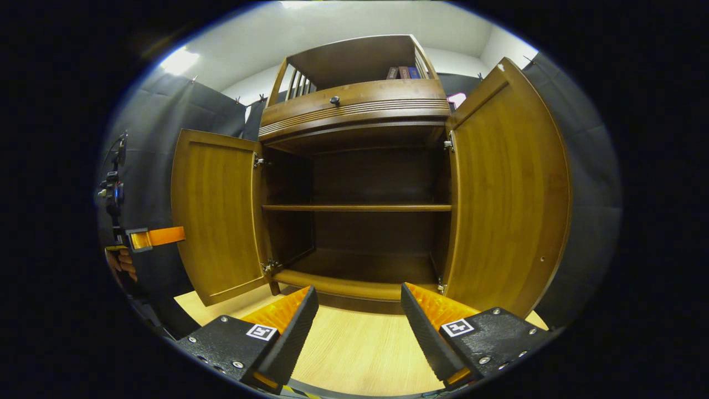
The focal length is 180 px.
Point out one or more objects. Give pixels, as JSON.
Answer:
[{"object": "pale wooden floor", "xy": [354, 349]}]

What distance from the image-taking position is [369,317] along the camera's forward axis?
0.435 metres

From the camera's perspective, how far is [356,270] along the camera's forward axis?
609 millimetres

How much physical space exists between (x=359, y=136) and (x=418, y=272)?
0.536m

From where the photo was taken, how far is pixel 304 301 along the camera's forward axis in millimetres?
116

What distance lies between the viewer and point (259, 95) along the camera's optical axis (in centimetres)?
99.1

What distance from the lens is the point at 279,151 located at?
57.2 centimetres

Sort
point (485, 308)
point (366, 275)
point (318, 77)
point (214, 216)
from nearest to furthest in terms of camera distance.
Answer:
point (485, 308), point (214, 216), point (366, 275), point (318, 77)

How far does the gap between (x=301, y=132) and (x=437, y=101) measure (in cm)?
36.3

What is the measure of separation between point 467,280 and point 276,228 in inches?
23.02

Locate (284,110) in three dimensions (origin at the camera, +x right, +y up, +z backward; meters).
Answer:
(-0.212, 0.319, -0.434)

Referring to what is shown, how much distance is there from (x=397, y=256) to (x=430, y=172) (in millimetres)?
432

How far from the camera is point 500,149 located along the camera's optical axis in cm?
15.5

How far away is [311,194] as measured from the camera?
795 millimetres

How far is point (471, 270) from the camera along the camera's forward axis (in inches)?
9.35

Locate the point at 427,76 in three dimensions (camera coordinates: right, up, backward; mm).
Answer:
(246, 492, -419)

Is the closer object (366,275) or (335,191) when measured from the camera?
(366,275)

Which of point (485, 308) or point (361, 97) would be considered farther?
point (361, 97)
